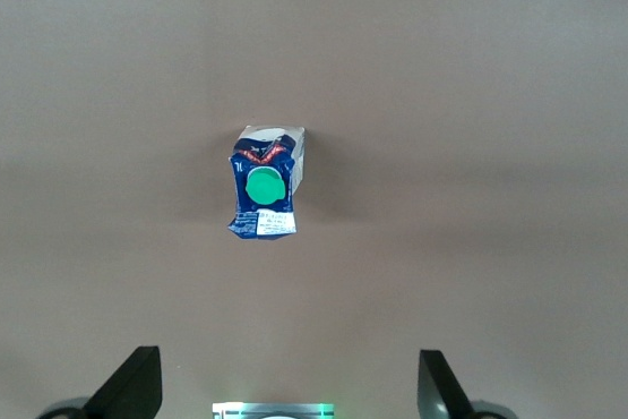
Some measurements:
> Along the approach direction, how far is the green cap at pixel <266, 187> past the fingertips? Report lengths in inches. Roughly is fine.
9
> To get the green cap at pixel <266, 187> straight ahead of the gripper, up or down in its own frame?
up
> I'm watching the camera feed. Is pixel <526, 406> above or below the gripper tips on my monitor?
below
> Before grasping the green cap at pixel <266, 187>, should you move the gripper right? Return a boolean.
false
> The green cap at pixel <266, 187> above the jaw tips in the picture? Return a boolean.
true
